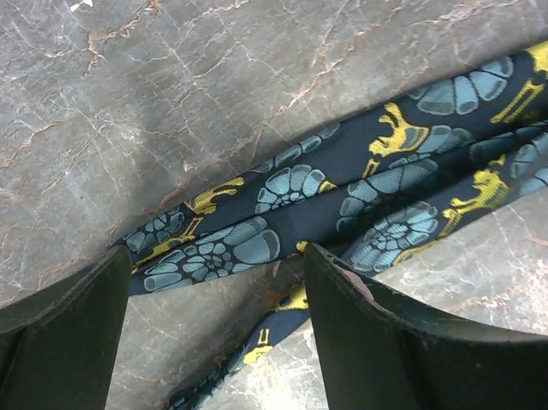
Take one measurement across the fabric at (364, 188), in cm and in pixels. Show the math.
Real span ≈ 6.7 cm
Edges: (339, 122), (394, 264)
Apparent span = √((394 - 339)² + (264 - 122)²) = 152 px
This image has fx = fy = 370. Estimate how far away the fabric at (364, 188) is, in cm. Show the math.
Depth = focal length · real span / apparent span = 370 · 6.7 / 152 = 16.3 cm
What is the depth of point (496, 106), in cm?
14.4
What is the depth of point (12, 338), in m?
0.064
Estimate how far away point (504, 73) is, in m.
0.142
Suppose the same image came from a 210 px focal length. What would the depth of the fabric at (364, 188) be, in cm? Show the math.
Depth = focal length · real span / apparent span = 210 · 6.7 / 152 = 9.3 cm
